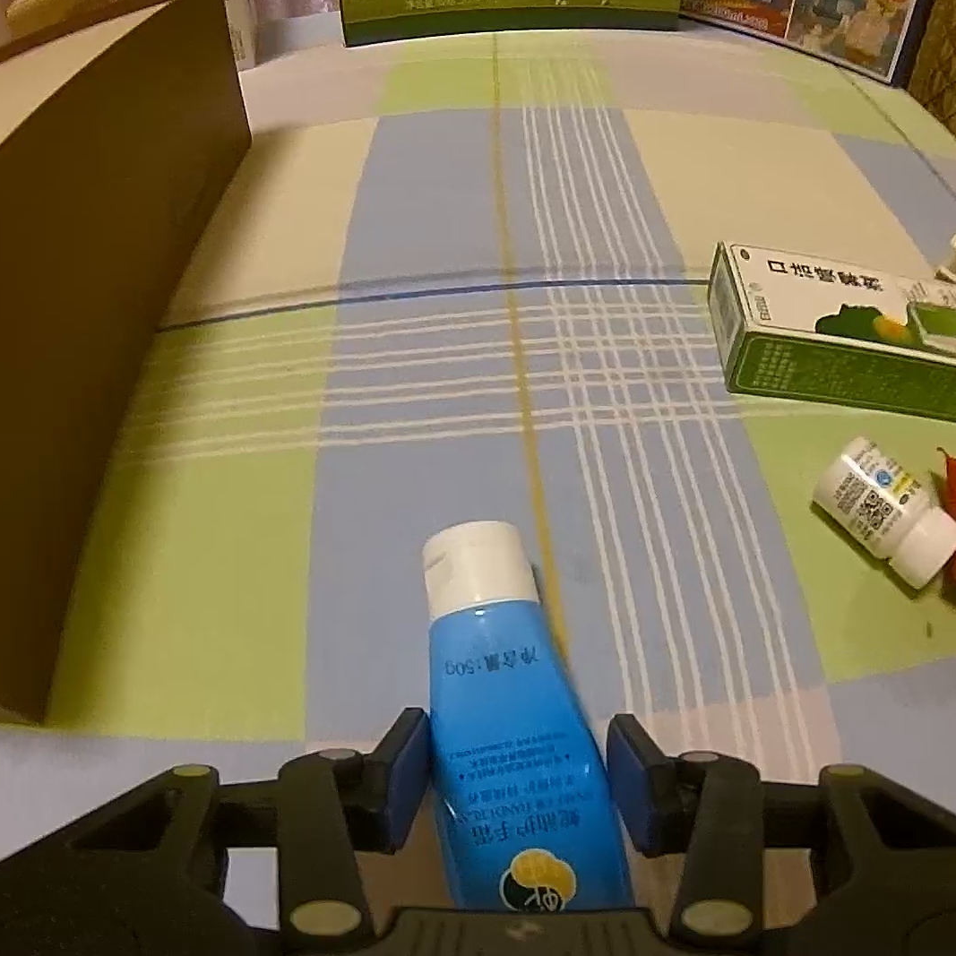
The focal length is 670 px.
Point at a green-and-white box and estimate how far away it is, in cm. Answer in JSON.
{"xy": [801, 325], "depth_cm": 19.5}
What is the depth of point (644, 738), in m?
0.120
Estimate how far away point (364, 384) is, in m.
0.216
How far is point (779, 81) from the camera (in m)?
0.360
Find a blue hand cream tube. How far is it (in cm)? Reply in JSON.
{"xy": [522, 811], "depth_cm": 12.3}
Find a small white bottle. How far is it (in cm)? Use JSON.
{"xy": [865, 491], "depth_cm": 17.2}
